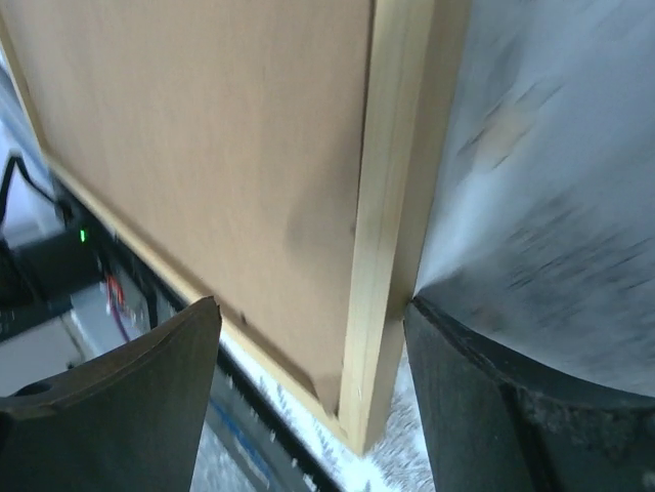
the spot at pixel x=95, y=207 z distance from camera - 35.0 cm.
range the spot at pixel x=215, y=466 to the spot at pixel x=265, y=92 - 44.1 cm.
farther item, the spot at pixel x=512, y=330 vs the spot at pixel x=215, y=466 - The spot at pixel x=215, y=466.
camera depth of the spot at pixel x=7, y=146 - 60.2 cm.
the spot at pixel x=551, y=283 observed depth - 11.4 cm.
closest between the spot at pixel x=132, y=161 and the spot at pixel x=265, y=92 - The spot at pixel x=265, y=92.
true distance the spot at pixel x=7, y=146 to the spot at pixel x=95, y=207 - 37.9 cm.
